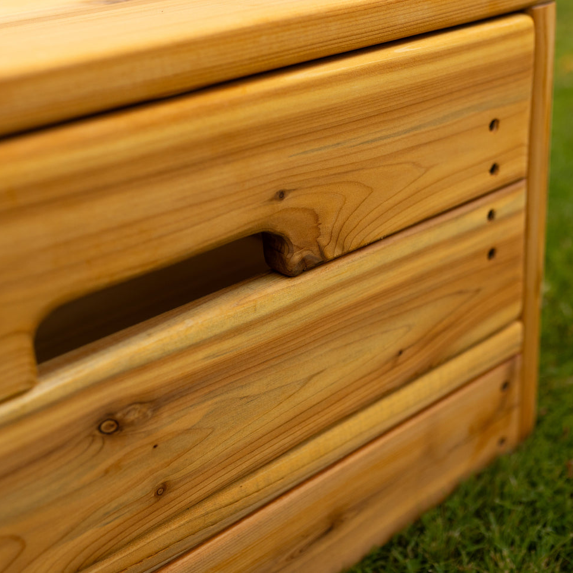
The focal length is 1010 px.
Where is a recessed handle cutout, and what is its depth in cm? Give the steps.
Location: (147, 297)
Edges: (33, 343), (262, 250)
Size in the image = sqrt((262 - 33)^2 + (343 - 250)^2) = 247 px
Actual size: about 10.5 cm
Distance = focal length * actual size / size in the image = 1010 * 10.5 / 247 = 42.9 cm
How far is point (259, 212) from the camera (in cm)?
33.8
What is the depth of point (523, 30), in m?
0.40
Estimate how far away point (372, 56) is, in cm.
35.3
